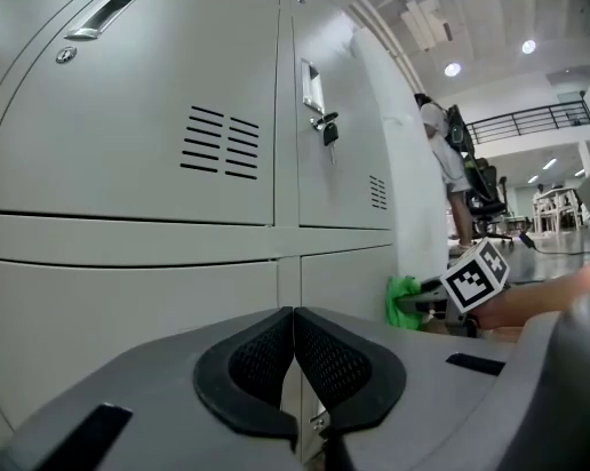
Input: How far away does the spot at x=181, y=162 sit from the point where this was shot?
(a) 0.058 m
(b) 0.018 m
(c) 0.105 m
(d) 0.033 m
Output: (c)
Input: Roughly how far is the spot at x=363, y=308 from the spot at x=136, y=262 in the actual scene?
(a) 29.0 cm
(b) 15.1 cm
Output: (a)
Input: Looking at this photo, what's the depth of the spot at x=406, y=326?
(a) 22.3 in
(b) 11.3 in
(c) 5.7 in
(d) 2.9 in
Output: (b)
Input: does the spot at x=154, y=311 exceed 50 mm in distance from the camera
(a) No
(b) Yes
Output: (b)
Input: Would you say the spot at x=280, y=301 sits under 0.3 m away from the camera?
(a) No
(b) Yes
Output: (b)
